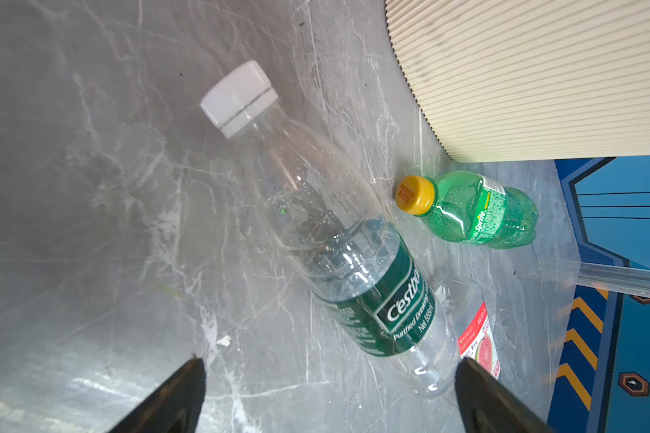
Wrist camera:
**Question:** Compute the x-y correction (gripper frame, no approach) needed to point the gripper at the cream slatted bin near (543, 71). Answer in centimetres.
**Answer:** It's 13.3 cm to the right and 9.0 cm up.

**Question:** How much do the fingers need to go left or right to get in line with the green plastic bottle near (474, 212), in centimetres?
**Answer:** Looks like 12.4 cm to the right.

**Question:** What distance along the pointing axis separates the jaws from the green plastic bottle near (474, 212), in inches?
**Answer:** Estimated 5.7 in.

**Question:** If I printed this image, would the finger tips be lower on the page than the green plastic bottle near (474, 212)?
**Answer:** Yes.

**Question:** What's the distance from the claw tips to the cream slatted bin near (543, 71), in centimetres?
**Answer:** roughly 20.3 cm

